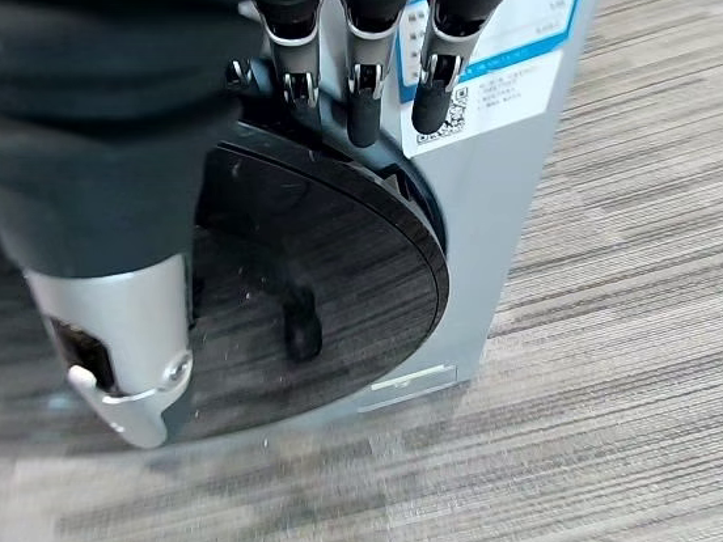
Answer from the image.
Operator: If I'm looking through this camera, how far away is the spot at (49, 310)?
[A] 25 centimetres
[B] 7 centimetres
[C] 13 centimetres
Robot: [B]
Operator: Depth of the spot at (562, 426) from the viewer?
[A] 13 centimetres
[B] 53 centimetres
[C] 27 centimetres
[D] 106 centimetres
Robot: [B]
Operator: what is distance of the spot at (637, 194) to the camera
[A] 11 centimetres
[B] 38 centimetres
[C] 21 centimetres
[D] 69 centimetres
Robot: [D]
